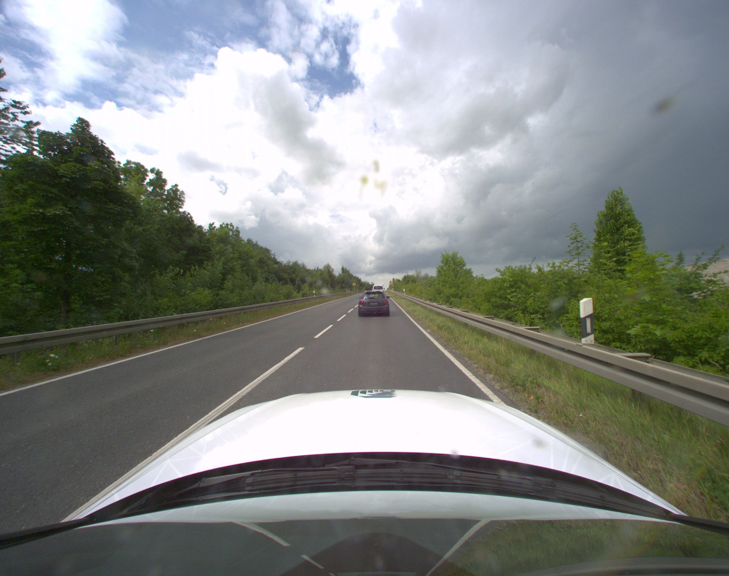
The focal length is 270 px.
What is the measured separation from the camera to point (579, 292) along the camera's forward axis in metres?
7.66

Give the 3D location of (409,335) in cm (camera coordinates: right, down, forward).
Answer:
(129, 157, 888)

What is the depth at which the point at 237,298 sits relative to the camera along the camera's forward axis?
1473 centimetres

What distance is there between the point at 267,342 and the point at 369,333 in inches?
129

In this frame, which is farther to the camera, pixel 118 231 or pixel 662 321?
pixel 118 231

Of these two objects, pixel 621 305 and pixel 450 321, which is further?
pixel 450 321

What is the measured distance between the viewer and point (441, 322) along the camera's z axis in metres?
10.2

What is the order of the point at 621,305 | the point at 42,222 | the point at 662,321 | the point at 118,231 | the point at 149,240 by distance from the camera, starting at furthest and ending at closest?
the point at 149,240, the point at 118,231, the point at 42,222, the point at 621,305, the point at 662,321

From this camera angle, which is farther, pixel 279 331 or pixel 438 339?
pixel 279 331

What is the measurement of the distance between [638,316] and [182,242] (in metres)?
24.7

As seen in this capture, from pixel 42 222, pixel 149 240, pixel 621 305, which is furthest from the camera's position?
pixel 149 240

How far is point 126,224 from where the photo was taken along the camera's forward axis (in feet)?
29.9

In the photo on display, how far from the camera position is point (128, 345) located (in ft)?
24.0

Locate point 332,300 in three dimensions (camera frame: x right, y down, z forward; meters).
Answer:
(-4.58, 1.73, 33.65)

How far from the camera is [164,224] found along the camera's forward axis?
16.6m

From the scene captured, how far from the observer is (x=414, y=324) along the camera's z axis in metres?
11.4

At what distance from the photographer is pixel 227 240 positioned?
102 feet

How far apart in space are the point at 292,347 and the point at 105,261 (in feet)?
22.7

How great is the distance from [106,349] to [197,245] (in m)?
16.7

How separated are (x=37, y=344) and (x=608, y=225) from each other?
1686cm

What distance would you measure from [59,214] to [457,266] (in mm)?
20739

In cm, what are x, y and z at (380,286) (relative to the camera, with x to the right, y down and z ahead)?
(166, 2, 4210)

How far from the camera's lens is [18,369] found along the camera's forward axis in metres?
5.14
